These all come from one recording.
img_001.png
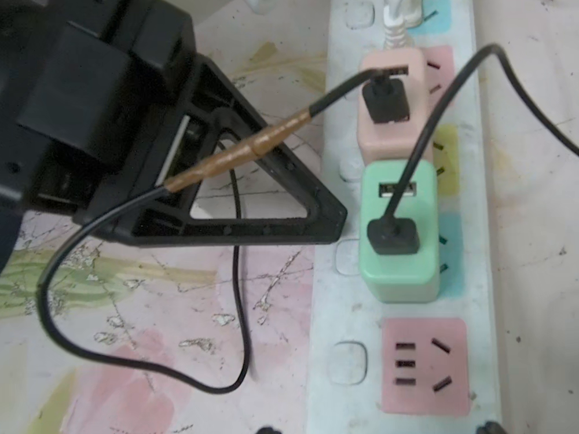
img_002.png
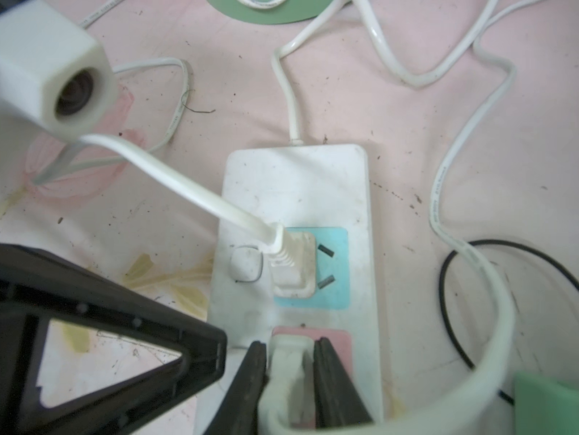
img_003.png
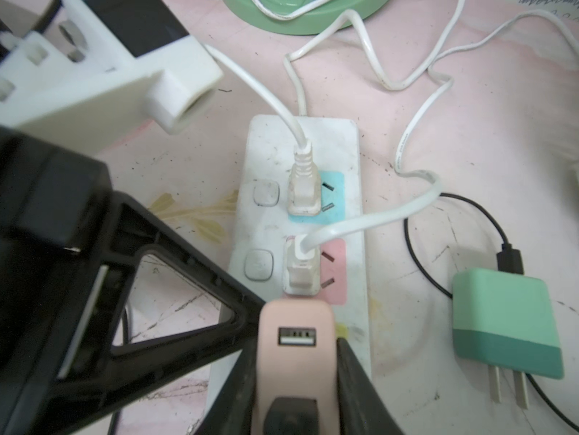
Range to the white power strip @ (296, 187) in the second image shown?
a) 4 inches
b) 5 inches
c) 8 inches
b
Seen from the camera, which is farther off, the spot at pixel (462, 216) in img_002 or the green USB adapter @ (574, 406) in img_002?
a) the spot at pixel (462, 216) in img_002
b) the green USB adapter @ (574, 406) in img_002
a
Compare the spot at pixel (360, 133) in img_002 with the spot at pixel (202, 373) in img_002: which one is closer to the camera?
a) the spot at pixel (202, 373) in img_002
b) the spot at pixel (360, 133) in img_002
a
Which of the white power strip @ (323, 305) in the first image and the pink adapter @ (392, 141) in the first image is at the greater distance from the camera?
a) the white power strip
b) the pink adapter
a
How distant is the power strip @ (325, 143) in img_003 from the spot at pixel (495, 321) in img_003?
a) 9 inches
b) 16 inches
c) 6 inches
c
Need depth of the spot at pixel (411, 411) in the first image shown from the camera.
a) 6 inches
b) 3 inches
a
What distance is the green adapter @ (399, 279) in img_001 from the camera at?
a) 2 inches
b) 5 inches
b
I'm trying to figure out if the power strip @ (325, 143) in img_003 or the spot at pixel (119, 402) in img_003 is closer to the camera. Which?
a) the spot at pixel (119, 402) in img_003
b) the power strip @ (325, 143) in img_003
a
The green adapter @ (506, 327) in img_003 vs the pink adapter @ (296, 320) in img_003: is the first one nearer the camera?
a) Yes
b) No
b
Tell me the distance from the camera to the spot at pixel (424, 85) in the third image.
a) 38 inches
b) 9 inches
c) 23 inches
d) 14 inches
b
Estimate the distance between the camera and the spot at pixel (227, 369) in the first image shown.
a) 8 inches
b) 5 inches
a
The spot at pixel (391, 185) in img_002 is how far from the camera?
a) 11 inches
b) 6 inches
b
